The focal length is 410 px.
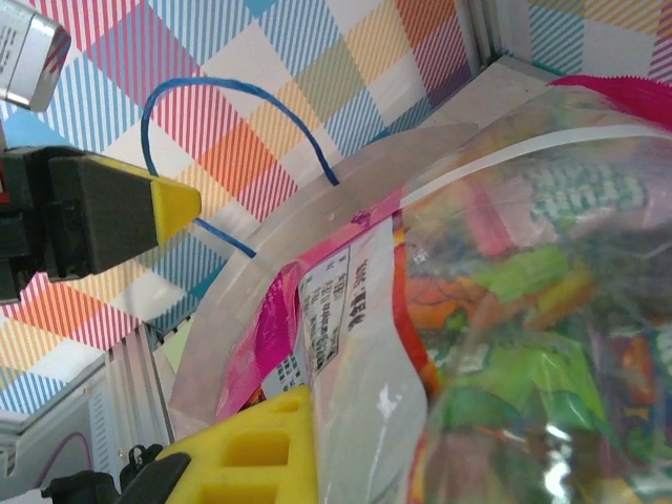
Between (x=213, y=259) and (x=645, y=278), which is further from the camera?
(x=213, y=259)

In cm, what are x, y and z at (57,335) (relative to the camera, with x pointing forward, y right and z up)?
(63.5, -42.6, -12.7)

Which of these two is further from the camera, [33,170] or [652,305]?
[33,170]

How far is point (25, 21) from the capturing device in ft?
0.586

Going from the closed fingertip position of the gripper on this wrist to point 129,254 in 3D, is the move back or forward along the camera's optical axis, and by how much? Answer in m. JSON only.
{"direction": "forward", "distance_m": 0.127}

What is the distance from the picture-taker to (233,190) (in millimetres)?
624

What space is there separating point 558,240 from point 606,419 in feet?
0.110

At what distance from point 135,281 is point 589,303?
0.673 meters

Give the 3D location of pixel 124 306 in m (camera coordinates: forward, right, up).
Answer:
(0.661, -0.333, -0.085)

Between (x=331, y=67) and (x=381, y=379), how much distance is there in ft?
1.924

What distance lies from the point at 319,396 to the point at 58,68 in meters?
0.218

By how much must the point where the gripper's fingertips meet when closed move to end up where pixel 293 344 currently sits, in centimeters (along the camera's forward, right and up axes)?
(1.4, -1.1, 1.2)

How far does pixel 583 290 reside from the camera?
7.1cm

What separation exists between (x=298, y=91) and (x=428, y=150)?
38.0cm

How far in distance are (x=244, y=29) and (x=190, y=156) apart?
176mm

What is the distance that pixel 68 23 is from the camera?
16.29 inches

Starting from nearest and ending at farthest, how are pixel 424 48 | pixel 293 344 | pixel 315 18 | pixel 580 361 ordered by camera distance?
1. pixel 580 361
2. pixel 293 344
3. pixel 315 18
4. pixel 424 48

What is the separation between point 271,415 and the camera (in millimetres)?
76

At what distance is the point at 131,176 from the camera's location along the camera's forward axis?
0.688ft

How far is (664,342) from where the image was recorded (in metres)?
0.062

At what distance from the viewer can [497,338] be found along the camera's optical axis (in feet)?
0.219

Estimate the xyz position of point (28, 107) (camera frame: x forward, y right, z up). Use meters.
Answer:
(0.188, -0.139, 0.067)

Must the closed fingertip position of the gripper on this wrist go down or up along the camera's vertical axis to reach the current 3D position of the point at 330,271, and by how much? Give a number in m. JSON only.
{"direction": "up", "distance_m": 0.031}

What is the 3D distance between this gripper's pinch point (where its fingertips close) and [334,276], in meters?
0.031

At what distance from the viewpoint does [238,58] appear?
51.2 cm

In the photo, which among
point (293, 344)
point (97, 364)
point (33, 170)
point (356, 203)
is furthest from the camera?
point (97, 364)

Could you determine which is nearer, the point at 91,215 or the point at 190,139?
the point at 91,215
